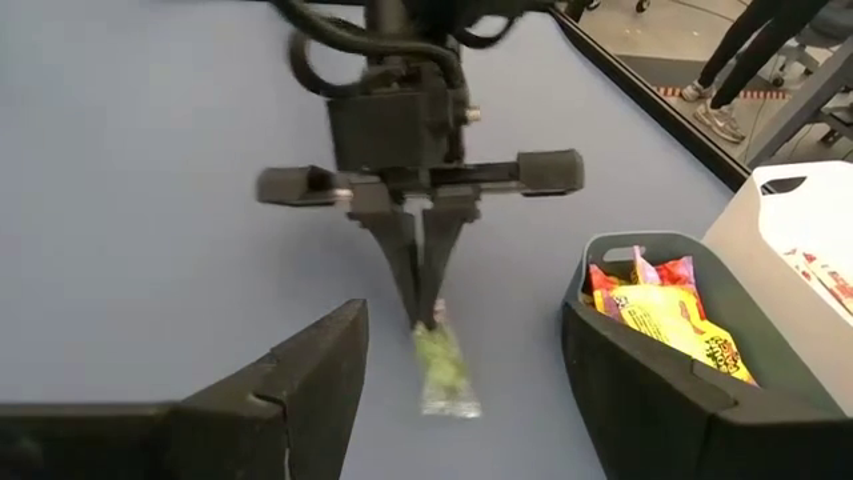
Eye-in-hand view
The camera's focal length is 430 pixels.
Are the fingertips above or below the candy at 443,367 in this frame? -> Above.
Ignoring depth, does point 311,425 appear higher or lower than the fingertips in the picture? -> Lower.
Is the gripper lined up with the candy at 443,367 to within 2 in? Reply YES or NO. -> NO.
